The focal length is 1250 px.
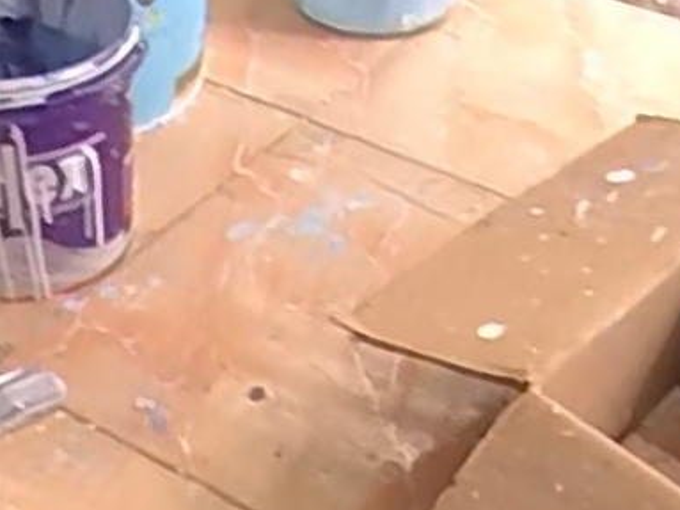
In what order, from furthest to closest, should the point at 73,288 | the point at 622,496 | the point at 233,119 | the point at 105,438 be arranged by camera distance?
1. the point at 233,119
2. the point at 73,288
3. the point at 105,438
4. the point at 622,496

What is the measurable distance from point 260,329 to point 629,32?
2.017ft

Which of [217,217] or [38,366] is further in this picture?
[217,217]

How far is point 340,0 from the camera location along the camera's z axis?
4.304ft

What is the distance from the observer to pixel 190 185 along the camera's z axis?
1163mm

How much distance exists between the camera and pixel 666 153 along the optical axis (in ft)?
2.91

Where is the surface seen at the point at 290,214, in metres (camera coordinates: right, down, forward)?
(-0.042, -0.034, 1.046)

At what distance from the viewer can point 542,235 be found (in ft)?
2.68

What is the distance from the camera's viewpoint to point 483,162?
1.10 metres

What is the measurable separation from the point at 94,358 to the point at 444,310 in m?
0.28

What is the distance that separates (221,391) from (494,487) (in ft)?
0.94

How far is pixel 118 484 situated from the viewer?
2.621ft

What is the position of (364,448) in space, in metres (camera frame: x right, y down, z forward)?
(0.017, 0.132, 0.852)

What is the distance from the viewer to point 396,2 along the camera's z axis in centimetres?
127.0

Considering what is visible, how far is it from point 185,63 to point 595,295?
554mm

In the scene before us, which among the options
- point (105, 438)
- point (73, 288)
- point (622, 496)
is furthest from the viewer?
point (73, 288)

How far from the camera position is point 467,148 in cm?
113.2

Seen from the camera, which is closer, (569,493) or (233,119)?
(569,493)

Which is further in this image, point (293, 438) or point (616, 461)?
point (293, 438)

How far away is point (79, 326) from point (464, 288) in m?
0.30

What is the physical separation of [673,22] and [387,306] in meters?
0.71

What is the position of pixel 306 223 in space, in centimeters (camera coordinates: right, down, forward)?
(-2.8, -2.6, 103.4)

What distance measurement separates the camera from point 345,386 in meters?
0.90
